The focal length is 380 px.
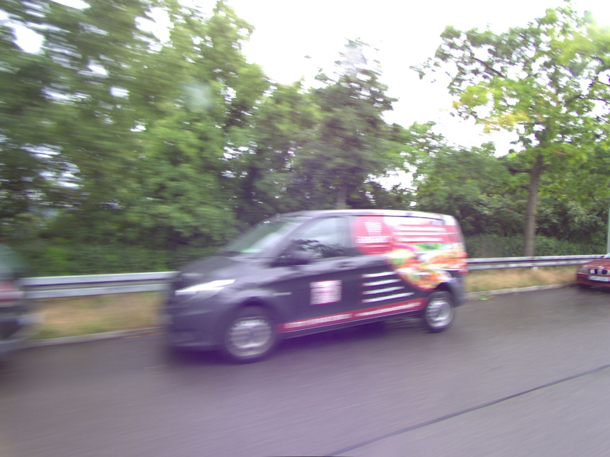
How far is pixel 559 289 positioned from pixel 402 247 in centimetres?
711

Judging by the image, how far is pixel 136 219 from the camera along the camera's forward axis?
977cm

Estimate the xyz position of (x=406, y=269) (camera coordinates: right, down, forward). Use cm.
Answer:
(154, 60, 565)

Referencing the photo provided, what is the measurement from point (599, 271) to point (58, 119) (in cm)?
1334

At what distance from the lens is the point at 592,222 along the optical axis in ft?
75.6

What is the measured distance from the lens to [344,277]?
5114 millimetres

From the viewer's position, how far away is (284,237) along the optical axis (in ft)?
16.1

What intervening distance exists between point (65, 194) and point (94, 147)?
18.4 feet

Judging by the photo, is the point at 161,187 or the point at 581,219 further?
the point at 581,219

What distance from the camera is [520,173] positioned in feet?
45.1

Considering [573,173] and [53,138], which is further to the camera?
[573,173]

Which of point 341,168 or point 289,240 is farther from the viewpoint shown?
point 341,168

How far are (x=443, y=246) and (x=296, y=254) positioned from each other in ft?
9.36

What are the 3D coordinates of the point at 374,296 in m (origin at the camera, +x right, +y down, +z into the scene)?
(1.01, 0.94, 5.36)

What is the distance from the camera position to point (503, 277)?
414 inches

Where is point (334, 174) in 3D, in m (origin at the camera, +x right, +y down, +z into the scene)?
(0.64, -1.12, 8.20)

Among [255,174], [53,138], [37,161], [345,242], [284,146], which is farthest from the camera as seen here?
[255,174]

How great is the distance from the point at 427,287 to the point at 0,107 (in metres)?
7.71

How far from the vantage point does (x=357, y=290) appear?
527 centimetres

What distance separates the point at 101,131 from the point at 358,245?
4.45 m

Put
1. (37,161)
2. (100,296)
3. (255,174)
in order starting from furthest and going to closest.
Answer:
(255,174)
(37,161)
(100,296)

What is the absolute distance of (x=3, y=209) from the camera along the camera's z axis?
10.9 metres

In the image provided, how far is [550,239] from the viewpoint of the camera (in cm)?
1915
